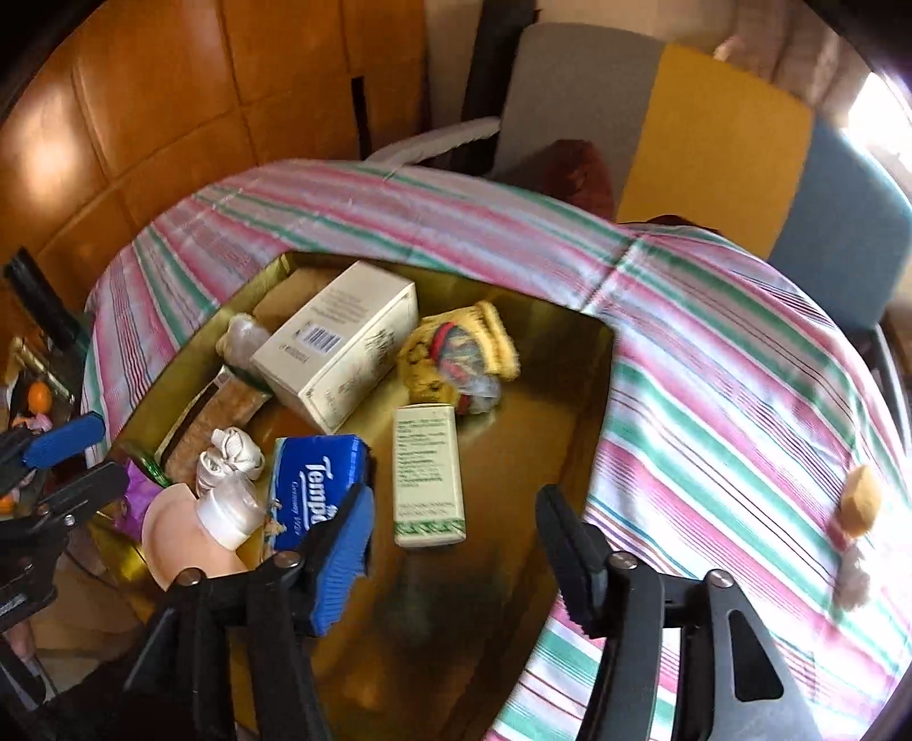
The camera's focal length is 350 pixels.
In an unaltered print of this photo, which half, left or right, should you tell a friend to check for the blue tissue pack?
left
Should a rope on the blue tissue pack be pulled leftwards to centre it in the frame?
no
